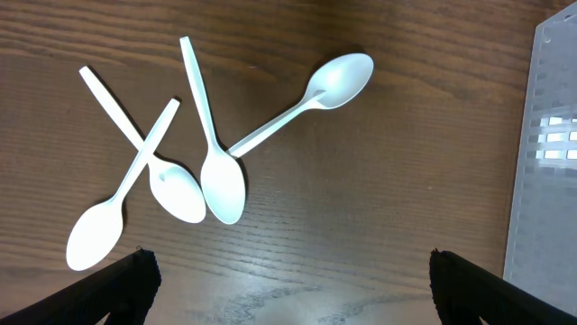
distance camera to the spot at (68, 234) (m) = 0.262
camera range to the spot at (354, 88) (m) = 0.250
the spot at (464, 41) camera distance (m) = 0.262
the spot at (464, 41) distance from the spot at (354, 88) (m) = 0.113
